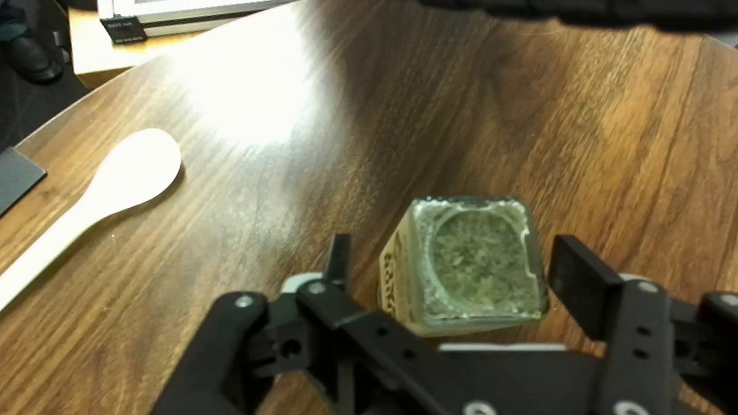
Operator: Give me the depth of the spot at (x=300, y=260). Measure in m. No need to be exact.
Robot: Approx. 0.23 metres.
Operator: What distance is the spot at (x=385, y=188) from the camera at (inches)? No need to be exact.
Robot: Approx. 10 inches.
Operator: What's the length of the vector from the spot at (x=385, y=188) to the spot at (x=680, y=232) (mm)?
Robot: Approx. 190 millimetres.
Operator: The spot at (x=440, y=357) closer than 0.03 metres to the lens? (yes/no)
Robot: No.
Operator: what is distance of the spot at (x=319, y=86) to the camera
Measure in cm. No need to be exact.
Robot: Approx. 27 centimetres.
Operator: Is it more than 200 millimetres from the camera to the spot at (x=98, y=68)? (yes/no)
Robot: Yes.
